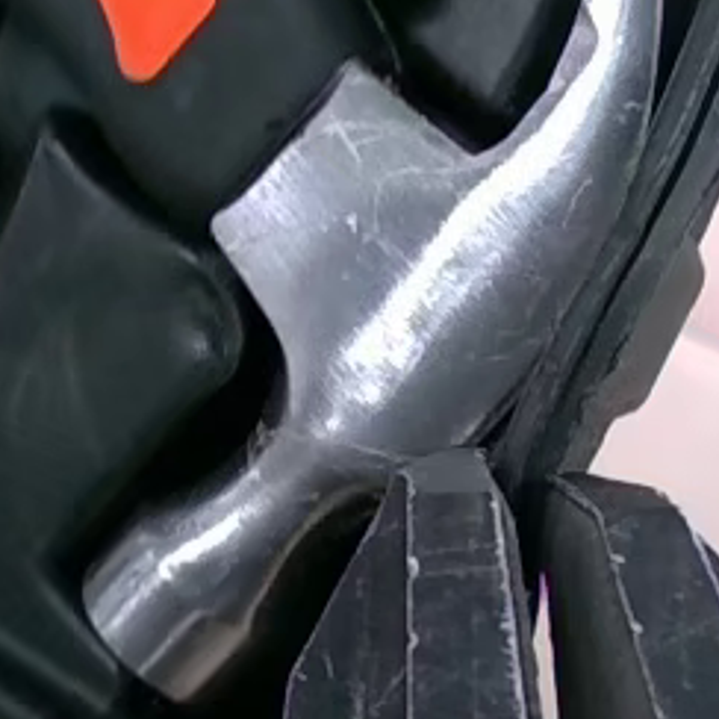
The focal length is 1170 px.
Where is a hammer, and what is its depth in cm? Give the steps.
Position in the image: (414, 263)
Opposite edges: (297, 130), (543, 346)
Size in the image = √((543 − 297)² + (346 − 130)²) = 327 px
Actual size ≈ 2.5 cm
Distance from the camera = focal length × actual size ÷ size in the image = 1170 × 2.5 ÷ 327 = 8.9 cm
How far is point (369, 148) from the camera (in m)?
0.089
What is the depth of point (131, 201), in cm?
9.5
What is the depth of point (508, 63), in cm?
9.0
